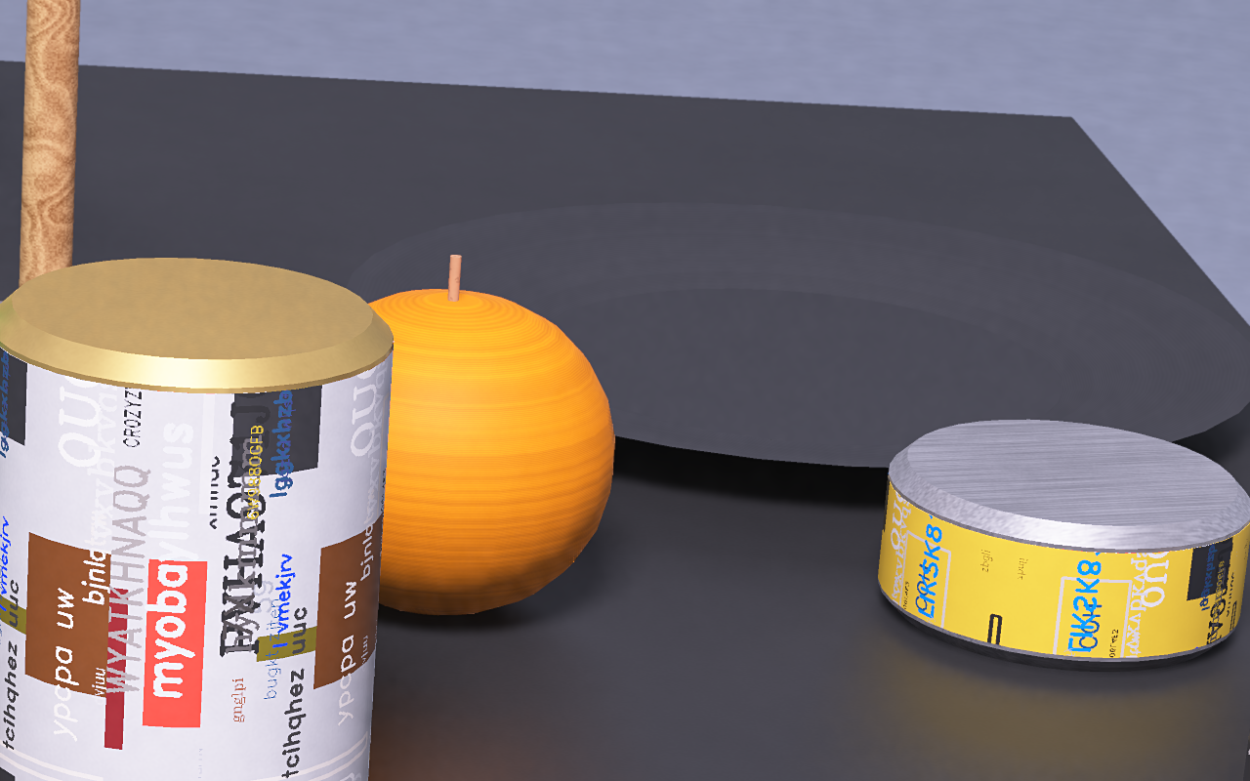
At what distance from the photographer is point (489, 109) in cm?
135.7

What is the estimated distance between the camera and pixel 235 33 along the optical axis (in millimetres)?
4719

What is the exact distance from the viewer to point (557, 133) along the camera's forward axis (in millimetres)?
1330

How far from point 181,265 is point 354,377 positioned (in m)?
0.060

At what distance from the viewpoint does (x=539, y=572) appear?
855mm

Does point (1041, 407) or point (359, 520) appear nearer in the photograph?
point (359, 520)

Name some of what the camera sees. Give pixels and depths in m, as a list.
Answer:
- plate (834, 326): 1.109 m

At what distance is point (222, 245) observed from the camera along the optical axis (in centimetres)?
115.9

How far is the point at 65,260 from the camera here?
888mm

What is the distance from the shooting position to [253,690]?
0.692 meters

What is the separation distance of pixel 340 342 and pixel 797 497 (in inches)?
11.78

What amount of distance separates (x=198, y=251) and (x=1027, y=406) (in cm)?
26.3

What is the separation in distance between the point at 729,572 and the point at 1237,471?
0.175 metres

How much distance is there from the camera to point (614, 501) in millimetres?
958

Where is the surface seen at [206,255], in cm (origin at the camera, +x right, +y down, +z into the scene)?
(-12.5, -4.0, 114.7)

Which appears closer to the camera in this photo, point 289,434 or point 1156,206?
point 289,434

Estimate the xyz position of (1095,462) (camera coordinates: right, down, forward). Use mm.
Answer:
(111, 17, 902)

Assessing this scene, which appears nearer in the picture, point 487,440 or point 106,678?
point 106,678
